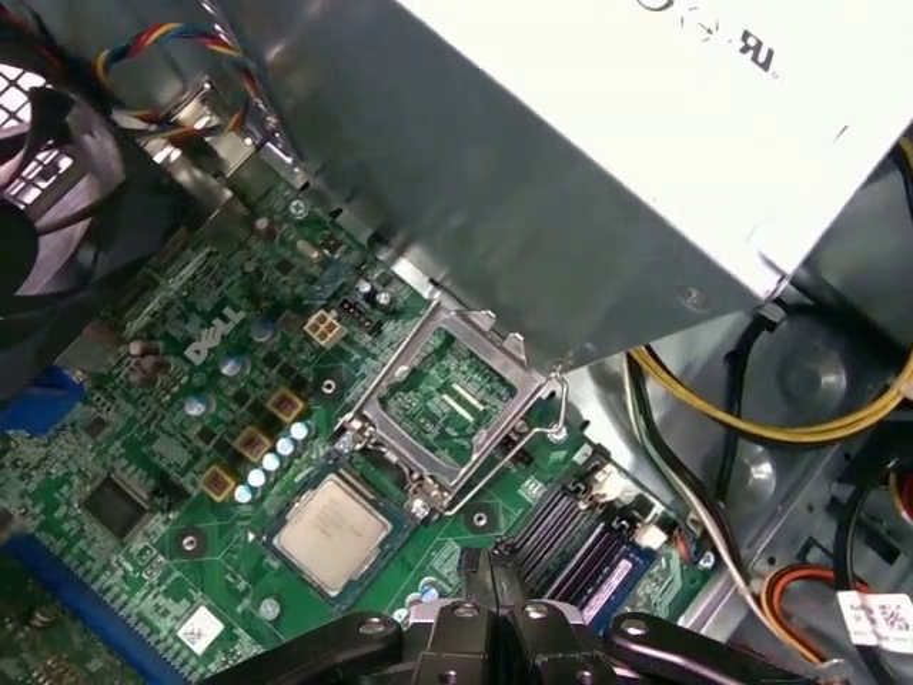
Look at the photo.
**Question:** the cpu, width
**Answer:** Roughly 0.034m.

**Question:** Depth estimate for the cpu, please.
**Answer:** I'd estimate 0.201m.

